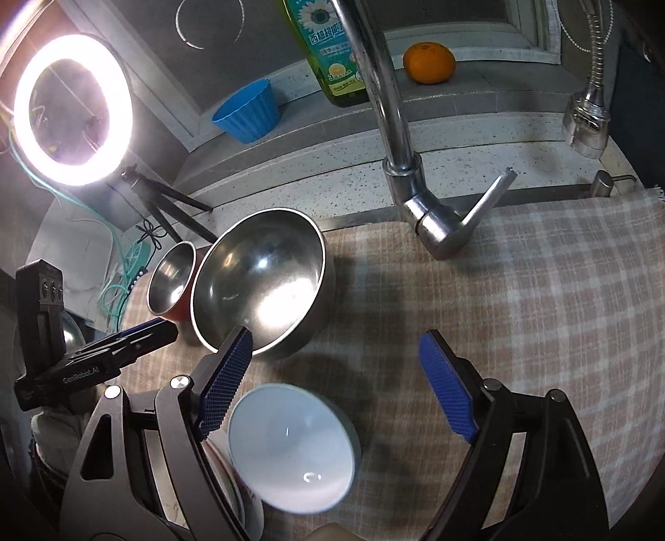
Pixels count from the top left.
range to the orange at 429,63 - 9.3 inches
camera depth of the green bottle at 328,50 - 9.0 inches
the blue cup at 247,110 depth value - 12.1 inches
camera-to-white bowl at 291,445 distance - 7.4 inches
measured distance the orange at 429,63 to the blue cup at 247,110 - 10.2 inches
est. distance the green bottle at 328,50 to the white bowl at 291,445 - 16.6 inches
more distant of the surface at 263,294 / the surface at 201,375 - The surface at 263,294
